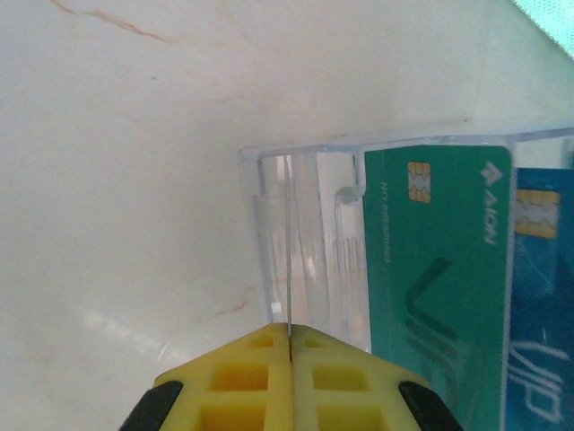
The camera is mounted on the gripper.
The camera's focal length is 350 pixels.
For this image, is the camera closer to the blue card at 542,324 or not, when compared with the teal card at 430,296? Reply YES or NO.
YES.
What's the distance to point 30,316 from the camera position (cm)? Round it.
14cm.
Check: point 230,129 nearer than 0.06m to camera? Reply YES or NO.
NO.
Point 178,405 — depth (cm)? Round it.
6cm.
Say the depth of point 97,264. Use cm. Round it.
14cm.
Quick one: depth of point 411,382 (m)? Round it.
0.06m.
